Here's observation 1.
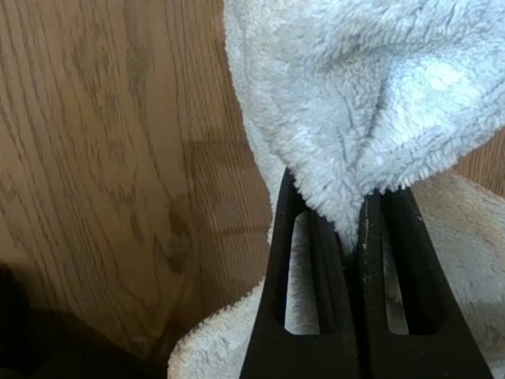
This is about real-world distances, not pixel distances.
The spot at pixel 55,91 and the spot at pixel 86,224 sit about thirteen centimetres from each other.
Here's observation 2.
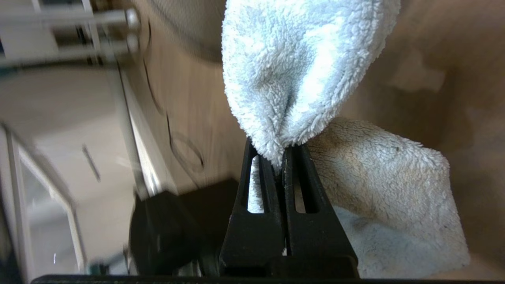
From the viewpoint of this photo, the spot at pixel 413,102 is twenty-two centimetres away.
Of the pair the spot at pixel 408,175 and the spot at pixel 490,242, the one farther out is the spot at pixel 490,242.
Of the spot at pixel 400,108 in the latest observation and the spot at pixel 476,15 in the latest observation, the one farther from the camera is the spot at pixel 400,108 in the latest observation.
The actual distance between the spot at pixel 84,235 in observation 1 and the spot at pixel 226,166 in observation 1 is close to sixteen centimetres.
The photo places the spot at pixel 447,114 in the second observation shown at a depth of twenty centimetres.
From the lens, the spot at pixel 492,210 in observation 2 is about nineteen centimetres away.
